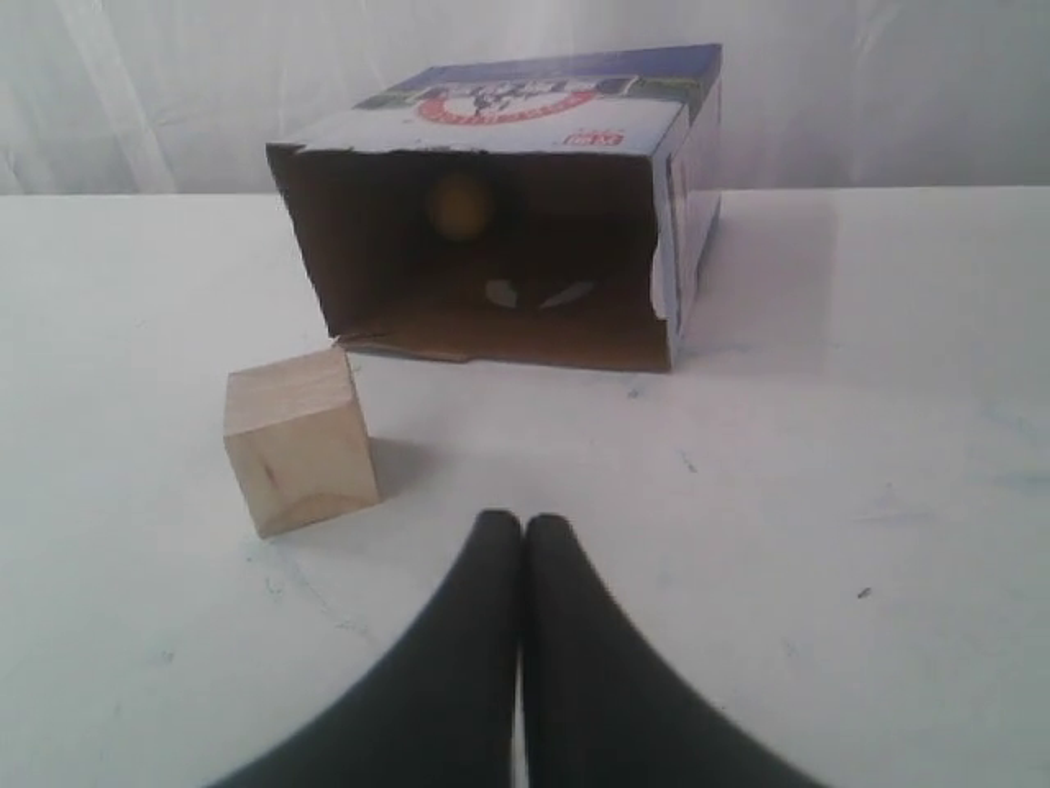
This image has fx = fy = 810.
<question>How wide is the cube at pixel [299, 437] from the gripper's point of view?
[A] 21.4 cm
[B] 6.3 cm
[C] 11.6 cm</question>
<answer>B</answer>
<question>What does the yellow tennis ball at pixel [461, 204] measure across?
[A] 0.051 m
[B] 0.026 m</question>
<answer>A</answer>
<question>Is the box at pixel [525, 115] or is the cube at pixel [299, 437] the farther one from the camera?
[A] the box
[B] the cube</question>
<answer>A</answer>
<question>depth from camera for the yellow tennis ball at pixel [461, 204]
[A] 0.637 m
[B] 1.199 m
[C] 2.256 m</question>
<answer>A</answer>
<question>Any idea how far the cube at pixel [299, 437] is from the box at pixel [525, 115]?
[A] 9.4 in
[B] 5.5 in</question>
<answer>A</answer>
